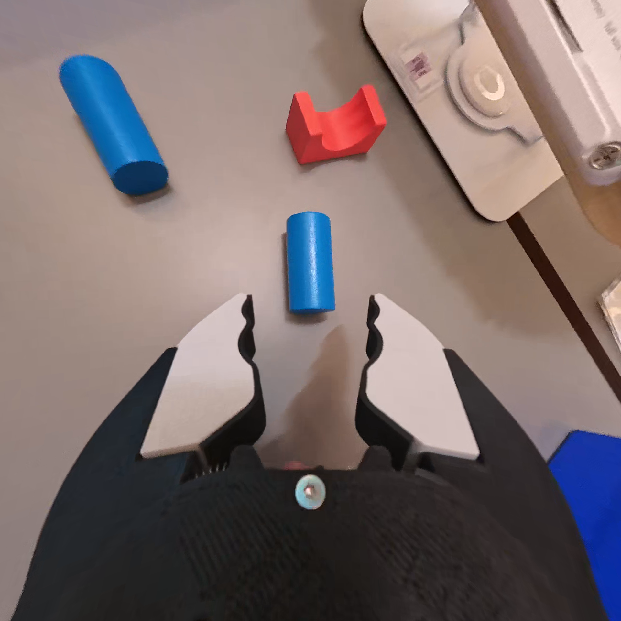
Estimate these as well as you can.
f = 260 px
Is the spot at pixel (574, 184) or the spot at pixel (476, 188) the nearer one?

The spot at pixel (574, 184)

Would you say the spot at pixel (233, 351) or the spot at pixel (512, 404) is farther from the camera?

The spot at pixel (512, 404)

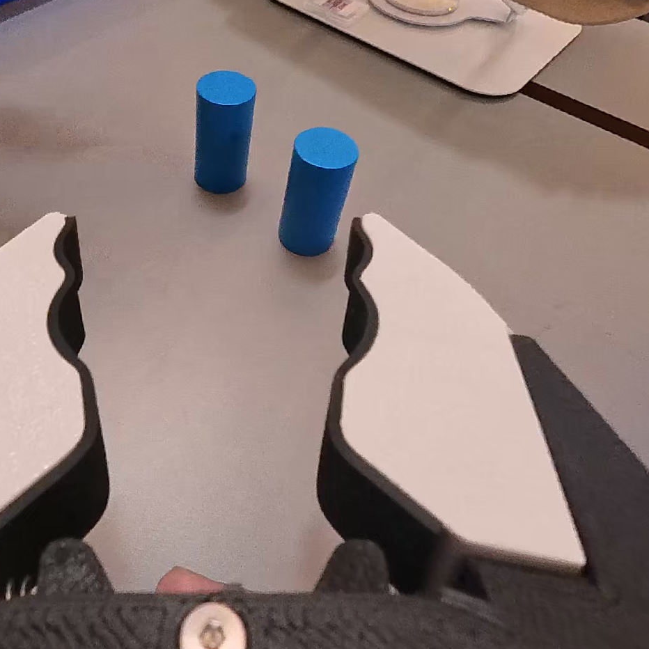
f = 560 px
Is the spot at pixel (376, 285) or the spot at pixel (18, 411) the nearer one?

The spot at pixel (18, 411)

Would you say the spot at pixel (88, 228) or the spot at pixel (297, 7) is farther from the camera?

The spot at pixel (297, 7)

